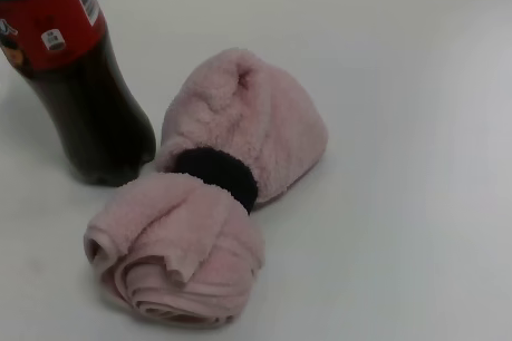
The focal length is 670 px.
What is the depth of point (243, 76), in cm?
37.6
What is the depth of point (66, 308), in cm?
40.0
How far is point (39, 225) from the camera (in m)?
0.444
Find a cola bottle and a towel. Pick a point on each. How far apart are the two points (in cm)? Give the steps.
Cola bottle: at (76, 79), depth ~ 35.4 cm
Towel: at (199, 196), depth ~ 34.4 cm
Gap across the image ~ 9.0 cm
Depth gap = 35.4 - 34.4 = 1.0 cm
Distance = sqrt(gap across the image**2 + depth gap**2) = sqrt(9.0**2 + 1.0**2) = 9.1 cm
